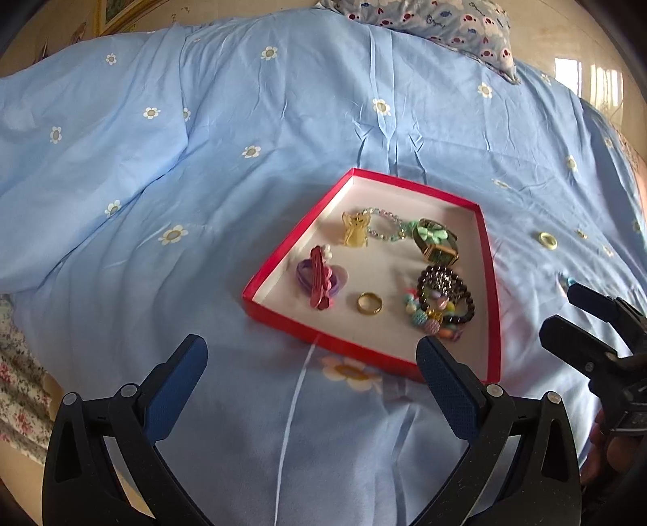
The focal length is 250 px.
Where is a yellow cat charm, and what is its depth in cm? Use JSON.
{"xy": [355, 229], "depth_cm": 26.7}
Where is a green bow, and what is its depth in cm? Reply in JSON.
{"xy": [440, 234], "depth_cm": 27.0}
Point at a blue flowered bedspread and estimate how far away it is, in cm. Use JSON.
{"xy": [243, 100], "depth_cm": 54.0}
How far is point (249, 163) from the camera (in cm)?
50.9
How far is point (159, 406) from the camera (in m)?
0.060
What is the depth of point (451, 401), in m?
0.070
